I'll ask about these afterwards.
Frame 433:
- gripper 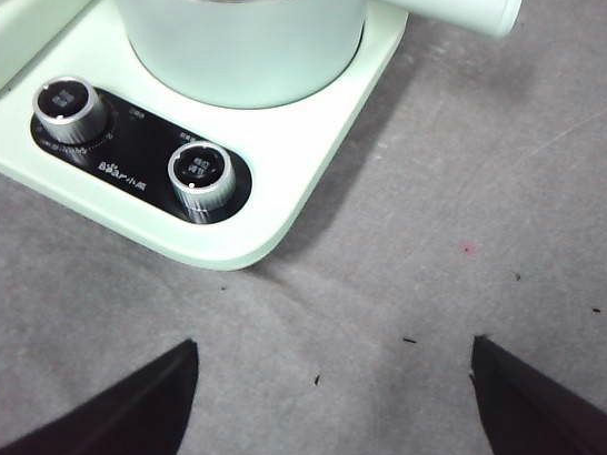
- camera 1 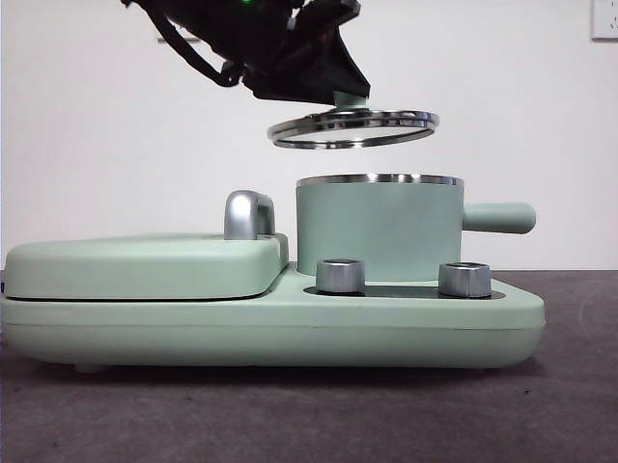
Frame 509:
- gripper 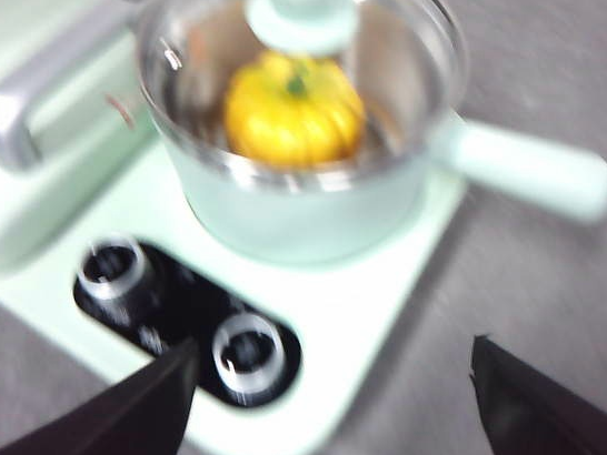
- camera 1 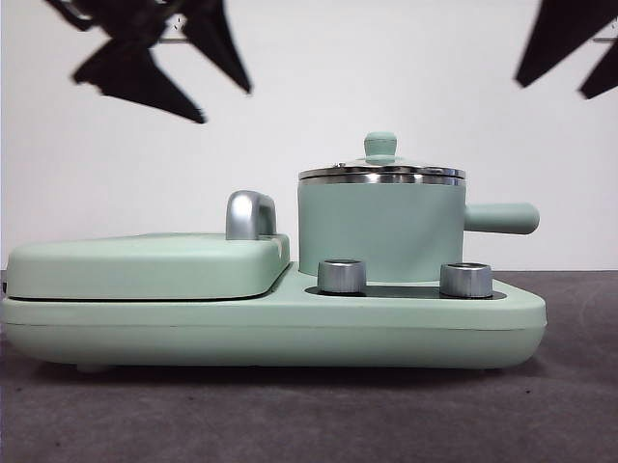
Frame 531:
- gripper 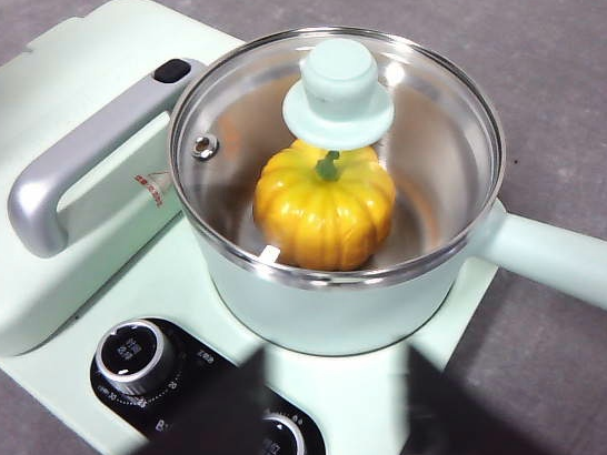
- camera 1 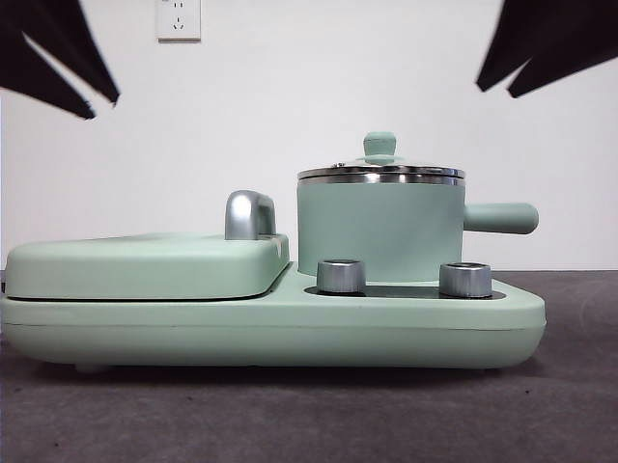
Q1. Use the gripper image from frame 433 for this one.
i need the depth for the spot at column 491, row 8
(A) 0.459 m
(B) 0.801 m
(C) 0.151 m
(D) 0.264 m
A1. (D)

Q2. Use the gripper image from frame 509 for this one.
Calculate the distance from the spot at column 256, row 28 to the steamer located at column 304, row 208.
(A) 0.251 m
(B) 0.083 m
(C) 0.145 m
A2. (B)

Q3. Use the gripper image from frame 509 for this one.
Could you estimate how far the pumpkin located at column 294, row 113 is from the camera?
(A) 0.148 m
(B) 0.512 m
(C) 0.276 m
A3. (C)

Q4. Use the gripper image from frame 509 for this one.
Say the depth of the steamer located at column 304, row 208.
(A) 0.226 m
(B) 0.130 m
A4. (A)

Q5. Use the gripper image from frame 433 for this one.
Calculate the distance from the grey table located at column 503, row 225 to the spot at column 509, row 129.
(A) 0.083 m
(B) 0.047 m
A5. (A)

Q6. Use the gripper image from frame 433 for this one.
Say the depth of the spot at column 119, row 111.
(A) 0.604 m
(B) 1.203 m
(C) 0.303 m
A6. (C)

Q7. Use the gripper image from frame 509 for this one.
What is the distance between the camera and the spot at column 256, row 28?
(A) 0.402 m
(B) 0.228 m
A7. (B)

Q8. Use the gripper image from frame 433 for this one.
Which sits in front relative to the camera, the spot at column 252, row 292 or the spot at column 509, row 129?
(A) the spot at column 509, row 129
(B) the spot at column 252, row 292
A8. (B)

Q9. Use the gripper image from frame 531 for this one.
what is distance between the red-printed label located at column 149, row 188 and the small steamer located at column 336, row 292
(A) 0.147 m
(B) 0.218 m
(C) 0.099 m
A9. (A)

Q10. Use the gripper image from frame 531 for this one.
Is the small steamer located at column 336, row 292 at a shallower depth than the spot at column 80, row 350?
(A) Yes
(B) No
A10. (A)

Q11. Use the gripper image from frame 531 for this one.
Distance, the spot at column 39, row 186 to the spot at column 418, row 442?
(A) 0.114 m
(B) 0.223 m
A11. (B)

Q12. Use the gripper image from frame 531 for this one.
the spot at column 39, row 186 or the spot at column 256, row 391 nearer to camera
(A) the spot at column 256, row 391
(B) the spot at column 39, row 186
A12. (A)

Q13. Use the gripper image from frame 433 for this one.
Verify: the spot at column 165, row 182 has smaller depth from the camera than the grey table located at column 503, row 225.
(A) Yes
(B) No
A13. (A)

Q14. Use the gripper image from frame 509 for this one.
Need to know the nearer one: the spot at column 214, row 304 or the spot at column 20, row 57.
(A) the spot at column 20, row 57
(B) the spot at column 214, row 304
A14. (B)

